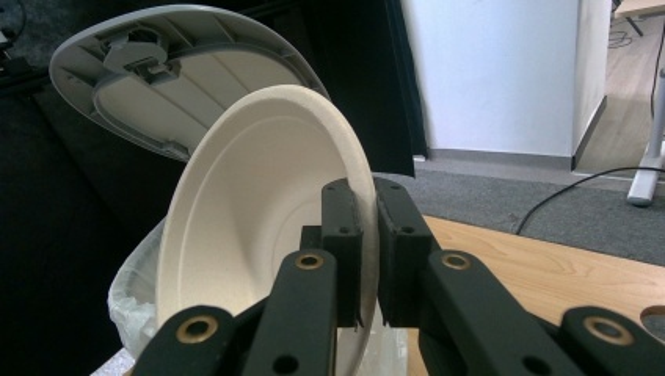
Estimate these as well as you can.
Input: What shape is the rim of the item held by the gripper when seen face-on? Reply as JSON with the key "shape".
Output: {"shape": "round"}
Input: Let me know the depth of the spot at x=643, y=90.
Output: 6.7 ft
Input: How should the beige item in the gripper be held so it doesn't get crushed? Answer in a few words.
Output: Gently, by the rim.
Input: How far does the bowl @ x=259, y=227 lie from the point of view of this shot?
Output: 0.7 ft
Input: From where the camera is, is the spot at x=80, y=188 the more distant one compared to the spot at x=331, y=119?
Output: yes
Input: Camera distance of the spot at x=353, y=69?
Output: 4.9 ft
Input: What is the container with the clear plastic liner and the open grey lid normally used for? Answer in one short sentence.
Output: It is normally used for collecting trash.
